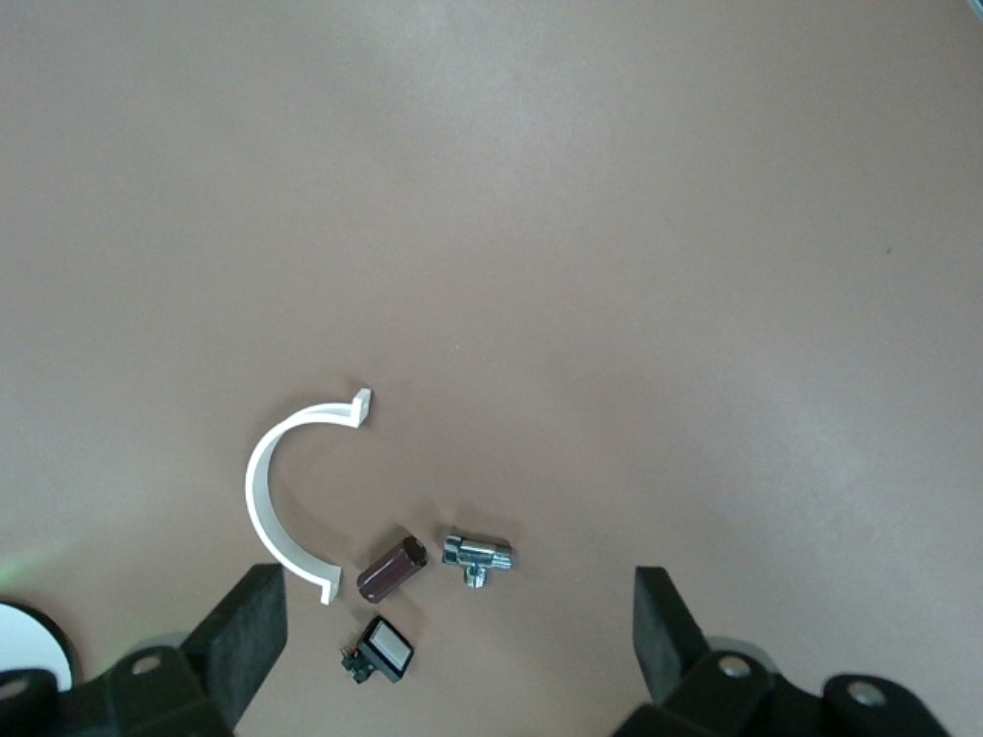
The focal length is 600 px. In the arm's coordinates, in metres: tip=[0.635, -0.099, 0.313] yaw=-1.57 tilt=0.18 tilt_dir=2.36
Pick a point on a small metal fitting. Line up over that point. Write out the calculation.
Small metal fitting: pixel (478, 558)
Spot straight below the gripper: (533, 368)
Gap right in the image ≈ -0.045 m
Gap up in the image ≈ -0.160 m
Image right, in the arm's axes = (cos(yaw), sin(yaw)) = (cos(-1.57), sin(-1.57)) = (0.001, -1.000)
Image up, in the arm's axes = (-sin(yaw), cos(yaw)) = (1.000, 0.001)
Move = gap right × image right + gap up × image up = -0.045 × (0.001, -1.000) + (-0.160) × (1.000, 0.001) = (-0.160, 0.045) m
Goal = tip + move = (0.635, -0.099) + (-0.160, 0.045) = (0.475, -0.054) m
Distance to move = √((-0.160)² + 0.045²) = 0.166 m
Lined up before moving (within 0.02 m)? 0.166 ≥ 0.02, so no
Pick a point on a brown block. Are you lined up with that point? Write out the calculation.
Brown block: pixel (392, 567)
Spot straight below the gripper: (533, 368)
Gap right in the image ≈ -0.120 m
Gap up in the image ≈ -0.171 m
Image right, in the arm's axes = (cos(yaw), sin(yaw)) = (cos(-1.57), sin(-1.57)) = (0.001, -1.000)
Image up, in the arm's axes = (-sin(yaw), cos(yaw)) = (1.000, 0.001)
Move = gap right × image right + gap up × image up = -0.120 × (0.001, -1.000) + (-0.171) × (1.000, 0.001) = (-0.171, 0.120) m
Goal = tip + move = (0.635, -0.099) + (-0.171, 0.120) = (0.464, 0.021) m
Distance to move = √((-0.171)² + 0.120²) = 0.209 m
Lined up (within 0.02 m)? 0.209 ≥ 0.02, so no
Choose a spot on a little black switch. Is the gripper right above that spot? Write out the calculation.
Little black switch: pixel (380, 653)
Spot straight below the gripper: (533, 368)
Gap right in the image ≈ -0.134 m
Gap up in the image ≈ -0.254 m
Image right, in the arm's axes = (cos(yaw), sin(yaw)) = (cos(-1.57), sin(-1.57)) = (0.001, -1.000)
Image up, in the arm's axes = (-sin(yaw), cos(yaw)) = (1.000, 0.001)
Move = gap right × image right + gap up × image up = -0.134 × (0.001, -1.000) + (-0.254) × (1.000, 0.001) = (-0.254, 0.134) m
Goal = tip + move = (0.635, -0.099) + (-0.254, 0.134) = (0.381, 0.035) m
Distance to move = √((-0.254)² + 0.134²) = 0.287 m
Lined up (within 0.02 m)? 0.287 ≥ 0.02, so no
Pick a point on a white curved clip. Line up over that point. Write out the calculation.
White curved clip: pixel (258, 490)
Spot straight below the gripper: (533, 368)
Gap right in the image ≈ -0.240 m
Gap up in the image ≈ -0.109 m
Image right, in the arm's axes = (cos(yaw), sin(yaw)) = (cos(-1.57), sin(-1.57)) = (0.001, -1.000)
Image up, in the arm's axes = (-sin(yaw), cos(yaw)) = (1.000, 0.001)
Move = gap right × image right + gap up × image up = -0.240 × (0.001, -1.000) + (-0.109) × (1.000, 0.001) = (-0.109, 0.240) m
Goal = tip + move = (0.635, -0.099) + (-0.109, 0.240) = (0.526, 0.141) m
Distance to move = √((-0.109)² + 0.240²) = 0.264 m
Lined up before moving (within 0.02 m)? 0.264 ≥ 0.02, so no
